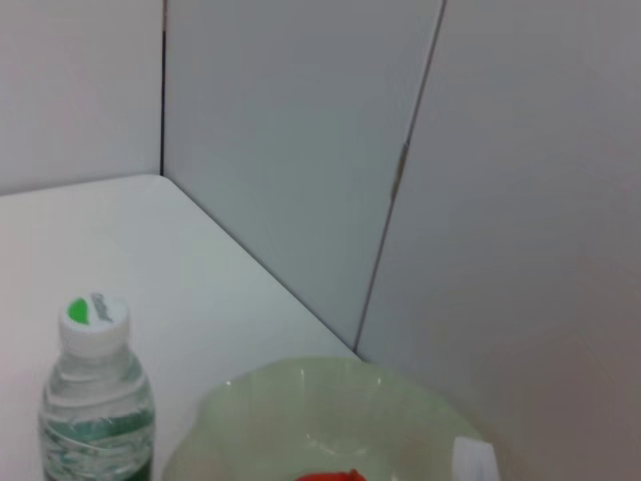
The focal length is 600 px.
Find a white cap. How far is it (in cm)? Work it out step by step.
Position in the image: (94, 321)
Opposite edges: (94, 293), (94, 357)
Size in pixels = 357 - 293 = 64 px
Real size ≈ 3.2 cm
Distance from the camera = focal length · real size / size in pixels = 600 · 3.2 / 64 = 30.0 cm
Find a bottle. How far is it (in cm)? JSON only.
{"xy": [96, 416], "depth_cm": 30.9}
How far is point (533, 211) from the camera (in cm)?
38.9
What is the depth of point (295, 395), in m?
0.460
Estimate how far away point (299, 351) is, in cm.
56.3
